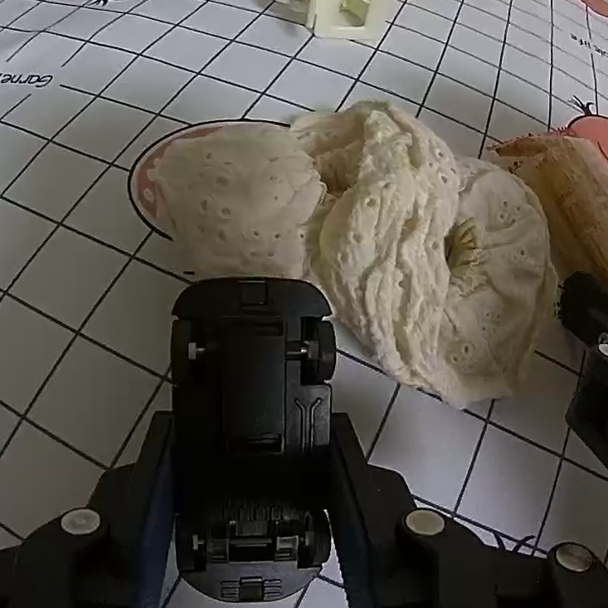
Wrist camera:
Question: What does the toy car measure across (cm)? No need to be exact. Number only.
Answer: 3

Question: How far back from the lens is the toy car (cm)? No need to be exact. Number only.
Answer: 10

